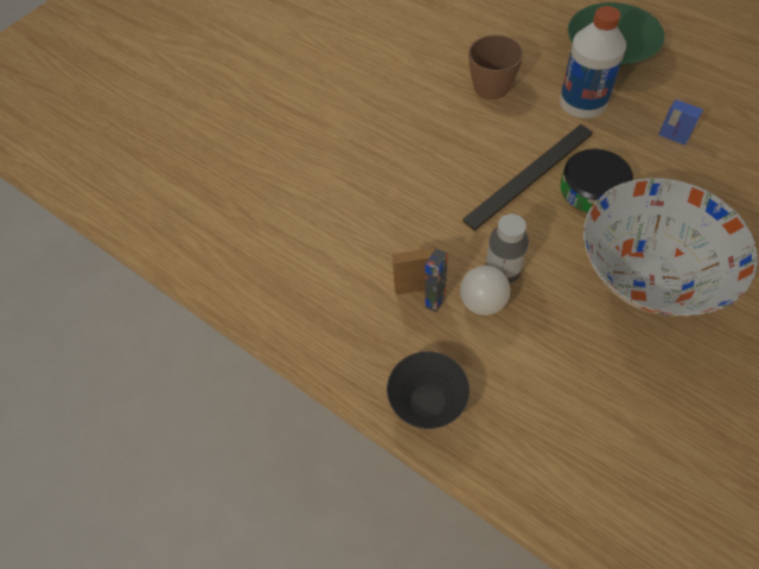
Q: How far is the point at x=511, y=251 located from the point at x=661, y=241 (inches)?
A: 7.8
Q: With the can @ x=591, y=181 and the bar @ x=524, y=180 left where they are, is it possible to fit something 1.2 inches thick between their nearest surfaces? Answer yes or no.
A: No
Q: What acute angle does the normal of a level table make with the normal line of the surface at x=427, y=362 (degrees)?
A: 56
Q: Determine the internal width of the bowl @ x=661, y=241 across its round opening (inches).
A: 6.9
